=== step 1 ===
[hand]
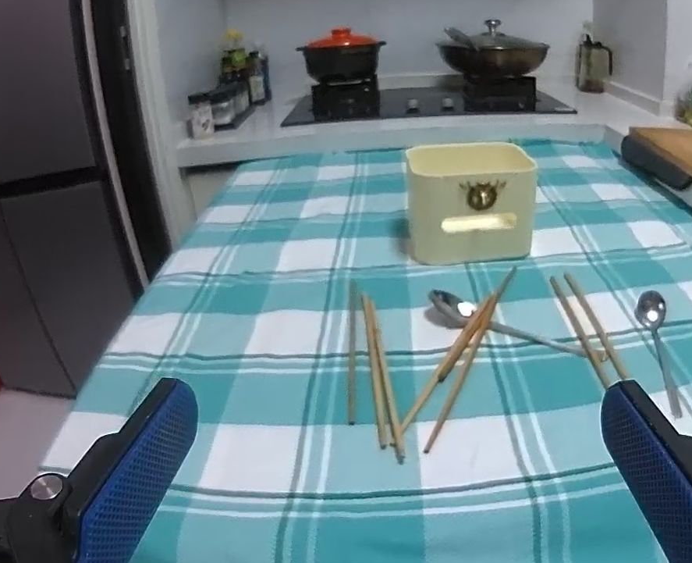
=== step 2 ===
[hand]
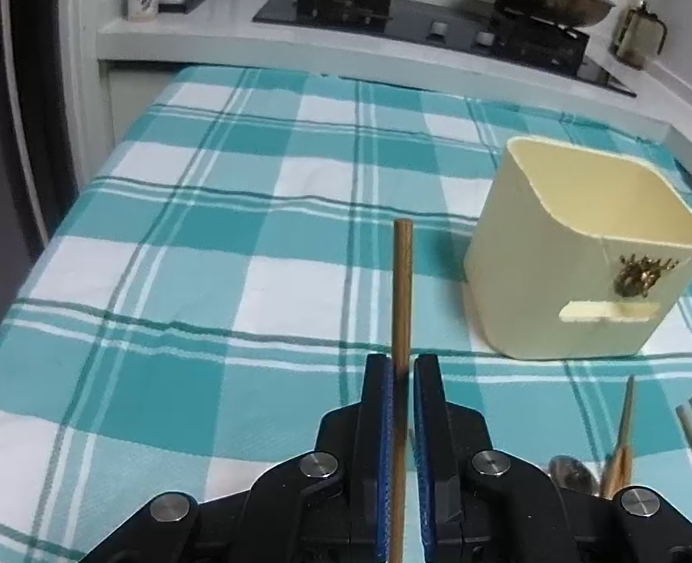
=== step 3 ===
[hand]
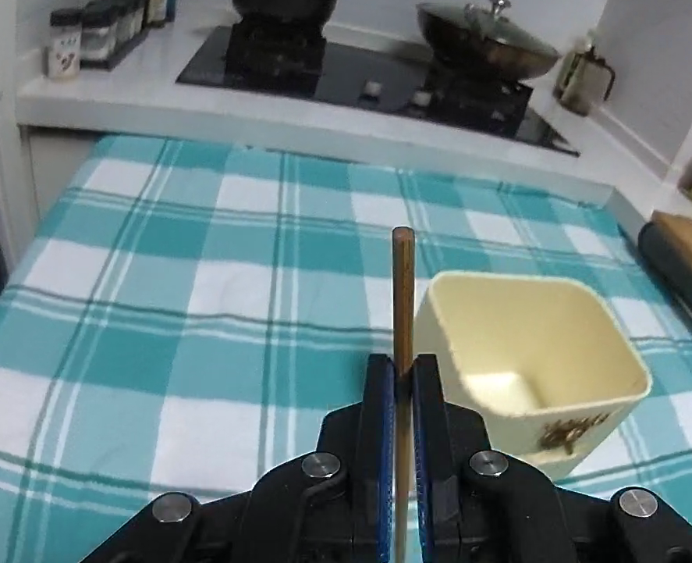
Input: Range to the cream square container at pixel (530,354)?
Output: 42.4 cm
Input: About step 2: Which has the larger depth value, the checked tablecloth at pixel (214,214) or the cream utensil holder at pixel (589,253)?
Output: the checked tablecloth
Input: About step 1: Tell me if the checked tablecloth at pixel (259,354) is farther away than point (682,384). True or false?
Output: true
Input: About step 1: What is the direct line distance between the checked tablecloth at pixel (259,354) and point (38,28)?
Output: 100.8 cm
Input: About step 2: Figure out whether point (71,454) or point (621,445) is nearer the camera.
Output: point (71,454)
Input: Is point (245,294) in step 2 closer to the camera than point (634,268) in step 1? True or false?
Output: true
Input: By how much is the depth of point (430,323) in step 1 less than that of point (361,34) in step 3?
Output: 57.2 cm
